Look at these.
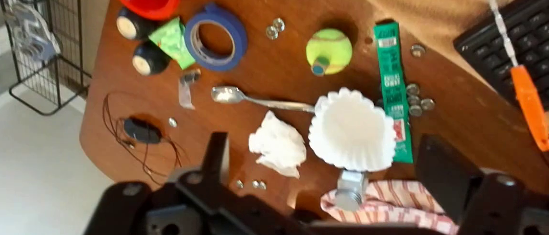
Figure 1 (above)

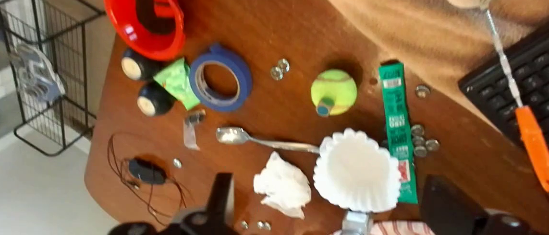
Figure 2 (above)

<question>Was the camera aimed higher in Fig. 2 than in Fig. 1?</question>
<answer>yes</answer>
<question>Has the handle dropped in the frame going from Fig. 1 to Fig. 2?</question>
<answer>yes</answer>
